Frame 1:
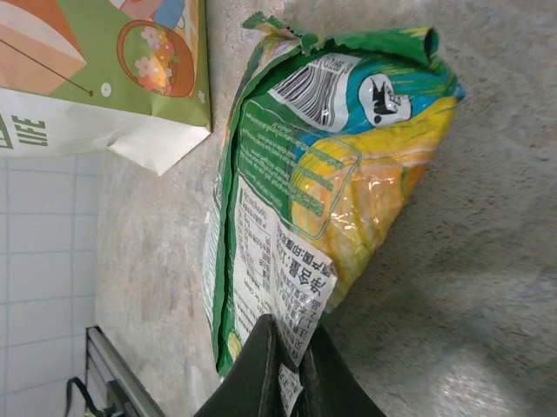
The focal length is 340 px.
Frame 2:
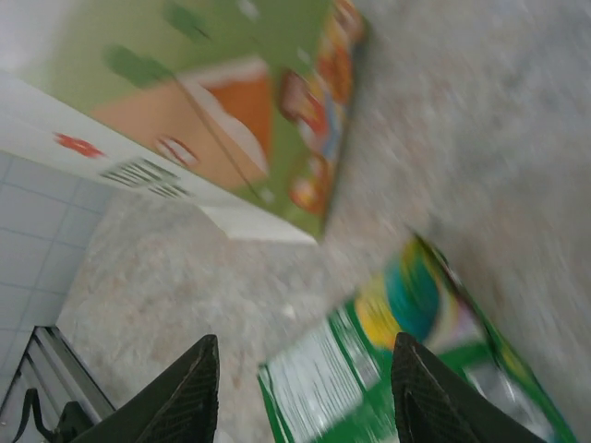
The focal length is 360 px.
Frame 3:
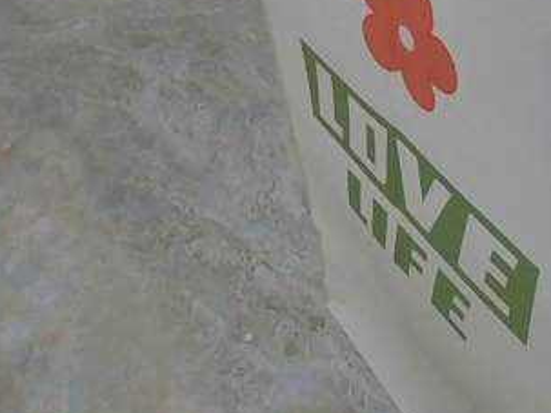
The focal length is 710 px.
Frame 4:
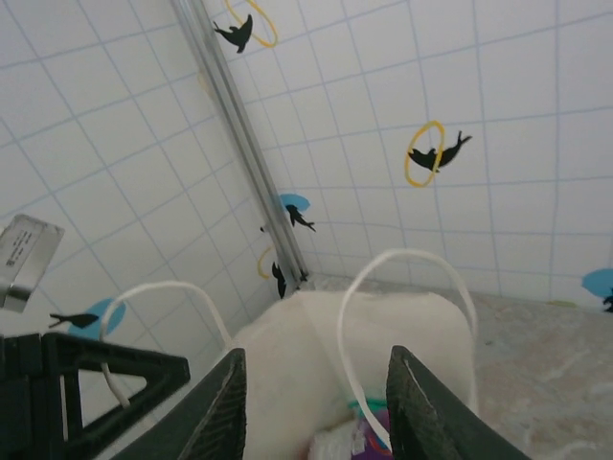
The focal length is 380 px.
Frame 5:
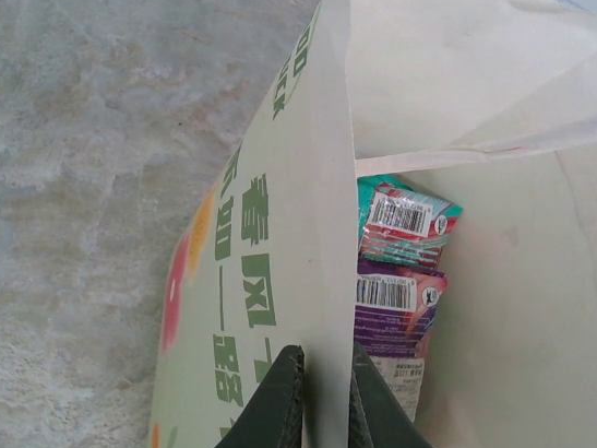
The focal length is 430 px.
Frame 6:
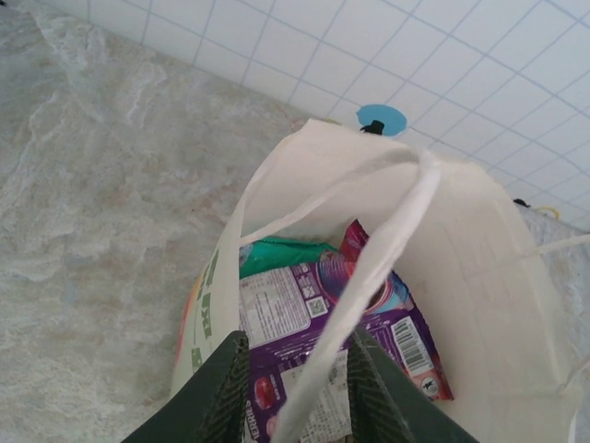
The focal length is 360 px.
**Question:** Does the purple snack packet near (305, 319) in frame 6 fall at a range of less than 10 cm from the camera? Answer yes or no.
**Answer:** No.

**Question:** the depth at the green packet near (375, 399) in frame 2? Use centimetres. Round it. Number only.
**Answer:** 19

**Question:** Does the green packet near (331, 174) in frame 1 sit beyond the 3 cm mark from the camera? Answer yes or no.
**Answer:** Yes.

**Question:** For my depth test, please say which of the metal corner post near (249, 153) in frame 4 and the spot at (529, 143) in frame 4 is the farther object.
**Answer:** metal corner post near (249, 153) in frame 4

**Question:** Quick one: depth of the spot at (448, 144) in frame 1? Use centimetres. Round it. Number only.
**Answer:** 10

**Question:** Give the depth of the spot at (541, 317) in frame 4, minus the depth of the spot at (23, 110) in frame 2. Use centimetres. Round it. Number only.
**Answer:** 36

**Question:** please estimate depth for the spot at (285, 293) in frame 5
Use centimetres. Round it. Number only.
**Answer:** 10

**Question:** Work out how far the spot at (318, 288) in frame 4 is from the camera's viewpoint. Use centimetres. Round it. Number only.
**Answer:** 77

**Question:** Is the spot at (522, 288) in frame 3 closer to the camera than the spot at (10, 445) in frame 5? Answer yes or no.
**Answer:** Yes.

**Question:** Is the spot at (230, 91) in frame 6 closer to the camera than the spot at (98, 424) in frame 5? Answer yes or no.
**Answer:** No.

